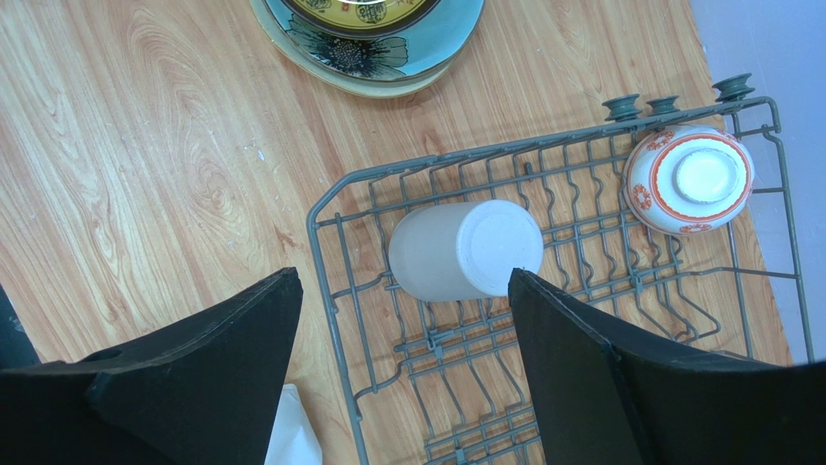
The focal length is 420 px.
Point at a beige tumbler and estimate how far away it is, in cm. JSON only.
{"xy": [466, 250], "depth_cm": 25.2}
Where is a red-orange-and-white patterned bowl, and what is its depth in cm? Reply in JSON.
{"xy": [690, 179], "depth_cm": 36.8}
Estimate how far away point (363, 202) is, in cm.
37.6
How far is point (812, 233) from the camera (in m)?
0.434
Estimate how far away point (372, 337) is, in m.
0.379
